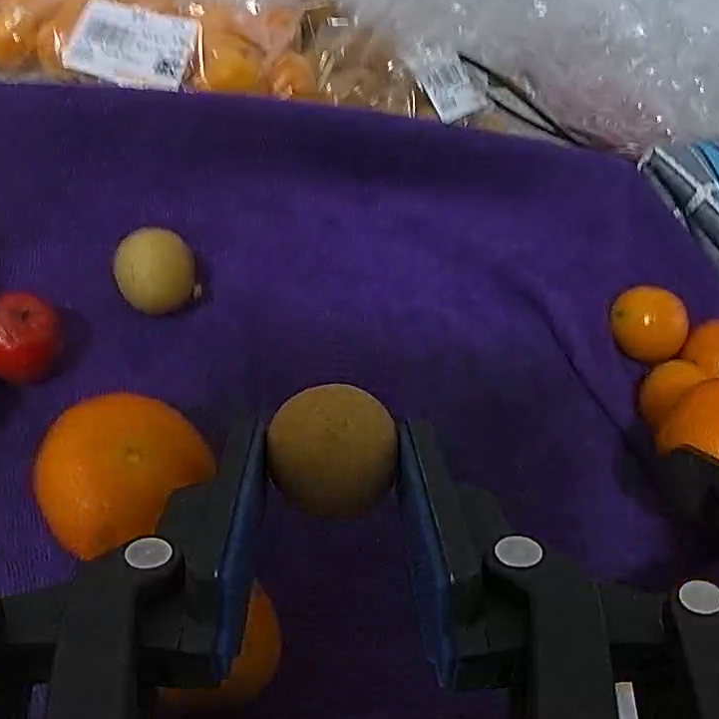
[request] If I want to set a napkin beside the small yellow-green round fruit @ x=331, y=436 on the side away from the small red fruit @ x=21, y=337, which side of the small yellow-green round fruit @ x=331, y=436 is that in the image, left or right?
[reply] right
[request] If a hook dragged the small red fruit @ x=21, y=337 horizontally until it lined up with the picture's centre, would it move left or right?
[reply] right
